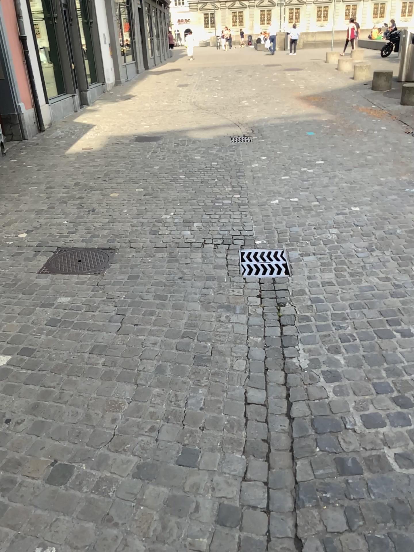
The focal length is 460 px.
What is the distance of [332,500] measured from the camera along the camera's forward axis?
170 centimetres

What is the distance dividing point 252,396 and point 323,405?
338 mm

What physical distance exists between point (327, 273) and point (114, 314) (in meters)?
1.55

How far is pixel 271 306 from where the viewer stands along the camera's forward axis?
2984 millimetres

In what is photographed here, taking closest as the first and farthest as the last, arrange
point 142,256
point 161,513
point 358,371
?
point 161,513 < point 358,371 < point 142,256

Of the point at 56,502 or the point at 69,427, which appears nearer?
the point at 56,502

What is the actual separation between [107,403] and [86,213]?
285cm

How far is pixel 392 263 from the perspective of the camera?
3373 millimetres

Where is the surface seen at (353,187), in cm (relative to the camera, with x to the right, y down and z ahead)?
(160, -90, 497)

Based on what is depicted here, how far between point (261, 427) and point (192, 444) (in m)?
0.32

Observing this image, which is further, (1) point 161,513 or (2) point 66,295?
(2) point 66,295

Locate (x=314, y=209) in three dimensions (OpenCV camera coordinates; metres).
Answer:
(1.08, -0.60, 4.54)

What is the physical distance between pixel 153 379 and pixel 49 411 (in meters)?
0.52

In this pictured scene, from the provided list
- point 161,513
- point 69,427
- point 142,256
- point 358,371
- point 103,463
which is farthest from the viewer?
point 142,256

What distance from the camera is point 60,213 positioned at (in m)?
4.68

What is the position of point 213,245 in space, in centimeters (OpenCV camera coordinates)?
(6, -21, 390)

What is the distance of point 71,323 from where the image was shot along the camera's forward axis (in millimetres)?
2844

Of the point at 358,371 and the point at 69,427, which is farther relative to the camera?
the point at 358,371

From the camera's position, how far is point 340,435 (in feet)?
6.44

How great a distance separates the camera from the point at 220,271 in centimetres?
346

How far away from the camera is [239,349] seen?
258 cm

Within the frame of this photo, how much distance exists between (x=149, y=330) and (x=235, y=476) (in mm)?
1160

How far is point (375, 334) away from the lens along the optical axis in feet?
8.54
